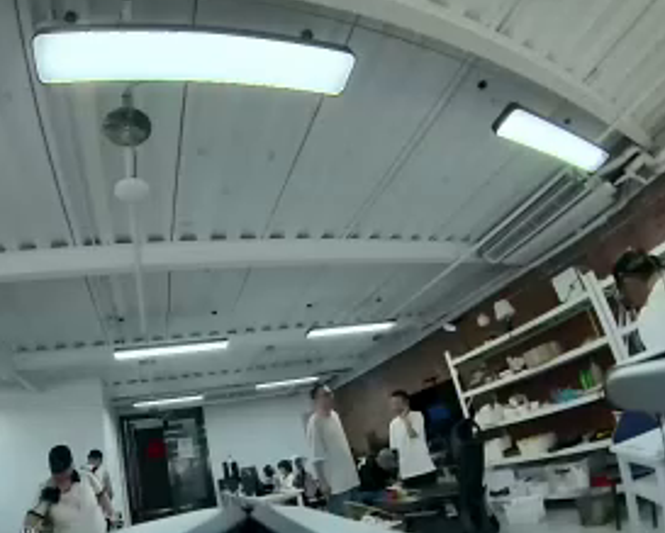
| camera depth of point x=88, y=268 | 2.15m |
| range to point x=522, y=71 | 1.90m |
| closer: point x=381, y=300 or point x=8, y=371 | point x=8, y=371 |
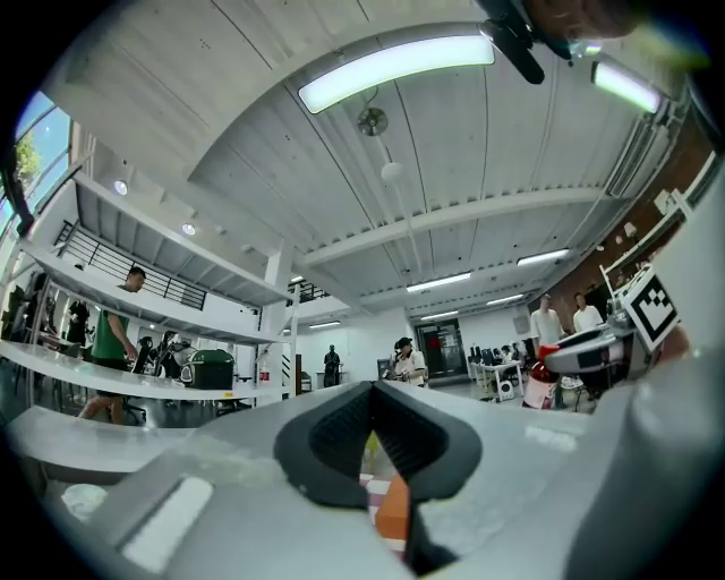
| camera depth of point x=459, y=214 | 1.77m |
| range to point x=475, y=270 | 3.40m |
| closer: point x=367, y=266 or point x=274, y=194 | point x=274, y=194 |
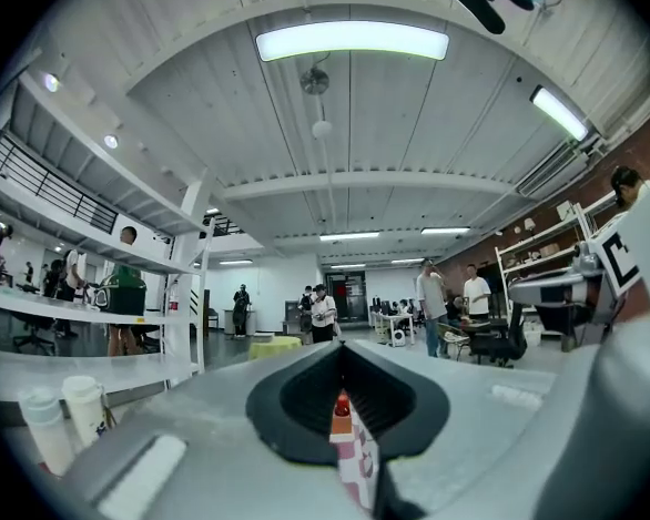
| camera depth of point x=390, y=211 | 3.07m |
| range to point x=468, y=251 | 3.68m |
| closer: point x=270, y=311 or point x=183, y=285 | point x=183, y=285 |
